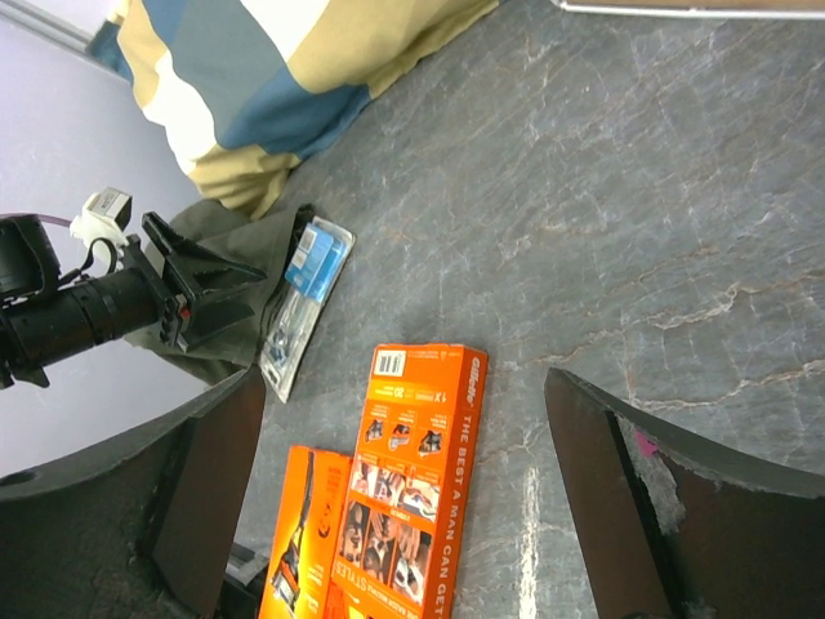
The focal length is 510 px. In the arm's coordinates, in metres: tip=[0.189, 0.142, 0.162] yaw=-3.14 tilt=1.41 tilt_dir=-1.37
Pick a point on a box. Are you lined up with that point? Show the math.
Box: pixel (402, 521)
Where the gripper would land, going straight down: (655, 441)
Gap right in the image ≈ -0.157 m
Gap up in the image ≈ -0.029 m
Image right, in the arm's axes = (cos(yaw), sin(yaw)) = (cos(-3.14), sin(-3.14)) = (-1.000, -0.002)
Image up, in the arm's axes = (-sin(yaw), cos(yaw)) = (0.002, -1.000)
Move = gap right * image right + gap up * image up = -0.157 * (-1.000, -0.002) + (-0.029) * (0.002, -1.000) = (0.157, 0.029) m
Goal = tip + move = (0.189, 0.142) + (0.157, 0.029) = (0.346, 0.171) m
Distance to move = sqrt(0.157^2 + 0.029^2) = 0.160 m
Lined up (within 0.02 m)? 0.160 >= 0.02, so no
